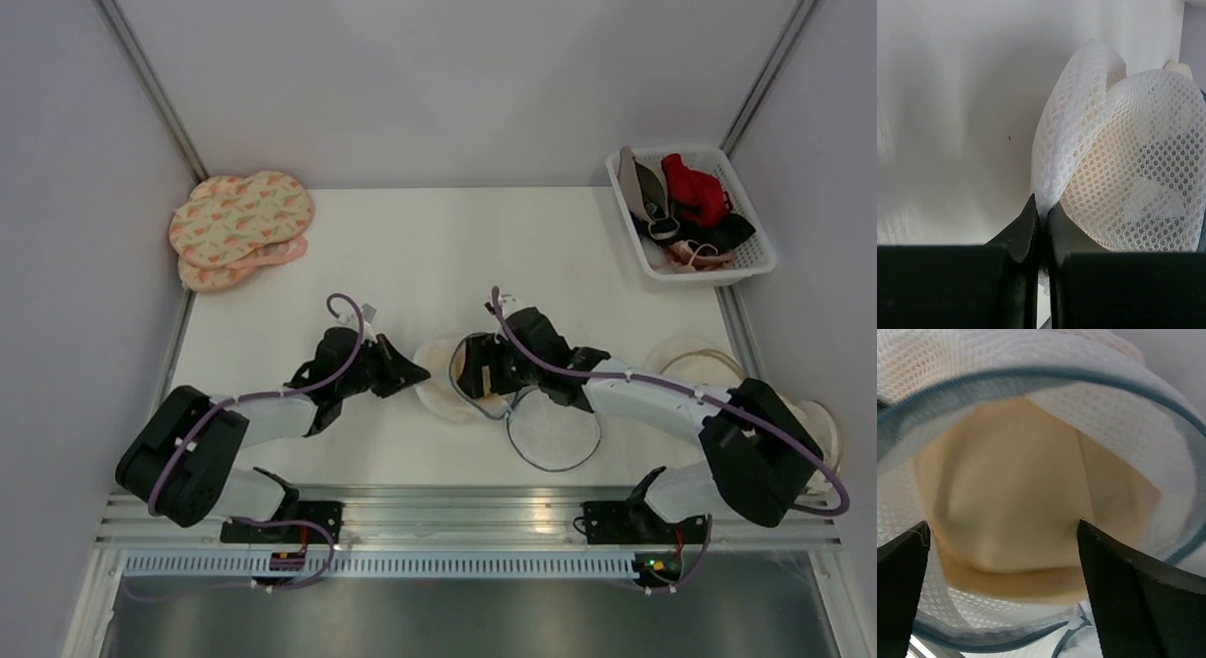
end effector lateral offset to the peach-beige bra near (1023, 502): 0.4 inches to the right
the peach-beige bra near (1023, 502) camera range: 5.4 inches
